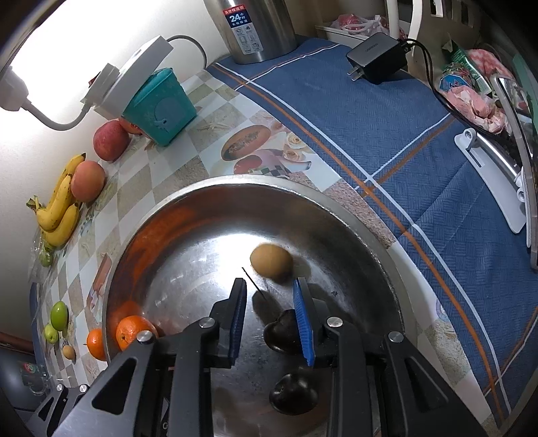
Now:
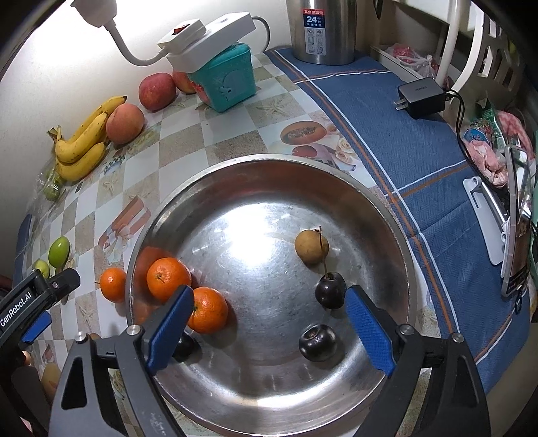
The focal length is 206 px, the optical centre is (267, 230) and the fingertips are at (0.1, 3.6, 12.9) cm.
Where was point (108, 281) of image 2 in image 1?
[92, 343]
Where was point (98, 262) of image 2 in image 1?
[89, 322]
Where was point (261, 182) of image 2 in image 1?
[201, 215]
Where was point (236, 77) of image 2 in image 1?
[168, 105]
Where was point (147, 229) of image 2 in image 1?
[108, 290]
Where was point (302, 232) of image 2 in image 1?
[257, 262]
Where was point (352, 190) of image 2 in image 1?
[298, 198]
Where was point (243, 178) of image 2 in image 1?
[181, 216]
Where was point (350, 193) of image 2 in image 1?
[296, 203]
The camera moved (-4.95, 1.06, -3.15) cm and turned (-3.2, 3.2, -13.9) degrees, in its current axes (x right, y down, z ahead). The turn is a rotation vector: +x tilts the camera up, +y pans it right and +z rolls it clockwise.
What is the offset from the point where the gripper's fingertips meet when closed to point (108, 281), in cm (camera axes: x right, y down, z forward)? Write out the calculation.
In image 1: (92, 343)
Lens distortion: too large to triangulate
Depth ~ 15.2 cm
Right of the camera ~ -15.6 cm
Down from the camera ~ 4.9 cm
From the fingertips = (right, down, depth) - fingertips = (-15.6, 4.9, 15.2) - (0.1, 3.6, 12.9) = (-15.7, 1.3, 2.3) cm
Between the fingers? no
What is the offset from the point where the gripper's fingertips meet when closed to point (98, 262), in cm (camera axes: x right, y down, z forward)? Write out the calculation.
In image 1: (89, 322)
Lens distortion: too large to triangulate
Depth ~ 20.1 cm
Right of the camera ~ -22.3 cm
Down from the camera ~ 4.1 cm
From the fingertips = (right, down, depth) - fingertips = (-22.3, 4.1, 20.1) - (0.1, 3.6, 12.9) = (-22.4, 0.5, 7.2) cm
Between the fingers? no
